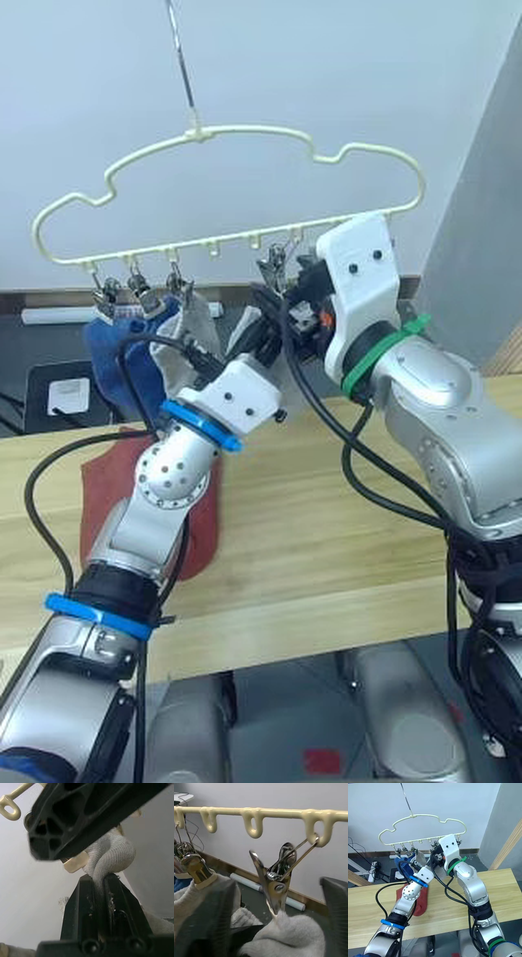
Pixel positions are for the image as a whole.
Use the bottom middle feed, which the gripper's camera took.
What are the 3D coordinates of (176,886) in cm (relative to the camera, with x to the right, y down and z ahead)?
(-9.4, 1.8, 19.6)

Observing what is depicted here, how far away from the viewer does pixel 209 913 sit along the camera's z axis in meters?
0.07

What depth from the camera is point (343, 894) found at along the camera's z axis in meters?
0.08

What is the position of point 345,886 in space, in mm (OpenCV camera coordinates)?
(41, 8, 85)

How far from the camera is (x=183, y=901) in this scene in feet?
0.57

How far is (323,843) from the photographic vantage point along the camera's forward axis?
0.11m

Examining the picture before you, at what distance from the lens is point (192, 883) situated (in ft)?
0.54

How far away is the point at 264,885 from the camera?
4.59 inches

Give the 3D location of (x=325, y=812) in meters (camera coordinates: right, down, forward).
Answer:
(0.036, -0.032, 0.098)

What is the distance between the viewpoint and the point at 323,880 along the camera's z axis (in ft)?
0.34

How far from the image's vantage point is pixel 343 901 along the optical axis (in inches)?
3.22

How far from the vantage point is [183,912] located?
0.18 meters
